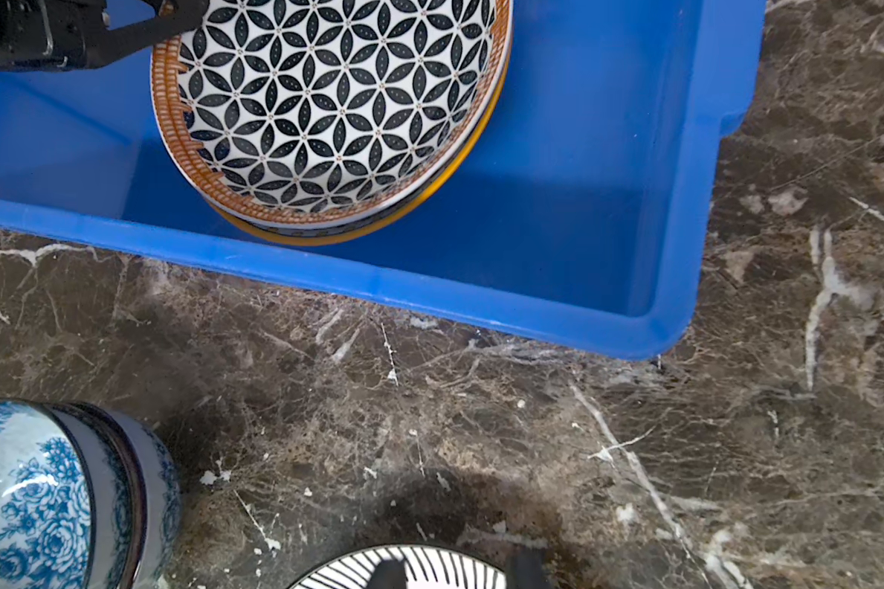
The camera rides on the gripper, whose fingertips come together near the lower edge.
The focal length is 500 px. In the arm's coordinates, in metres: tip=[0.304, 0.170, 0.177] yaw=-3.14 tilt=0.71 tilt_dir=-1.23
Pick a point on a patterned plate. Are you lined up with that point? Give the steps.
Patterned plate: at (340, 42)
Going straight down, the gripper lands at: (543, 470)
Error right in the picture ≈ -0.108 m
Error up in the picture ≈ 0.228 m
Picture right, in the arm's axes = (cos(yaw), sin(yaw)) = (cos(-3.14), sin(-3.14)) = (-1.000, -0.002)
Picture up, in the arm's axes = (-sin(yaw), cos(yaw)) = (0.002, -1.000)
Move = error right · picture right + error up · picture up = -0.108 · (-1.000, -0.002) + 0.228 · (0.002, -1.000) = (0.108, -0.228) m
New position = tip + move = (0.304, 0.170) + (0.108, -0.228) = (0.412, -0.058) m
Length of the move = √(0.108² + (-0.228)²) = 0.252 m
Lined up (within 0.02 m)? 0.252 ≥ 0.02, so no
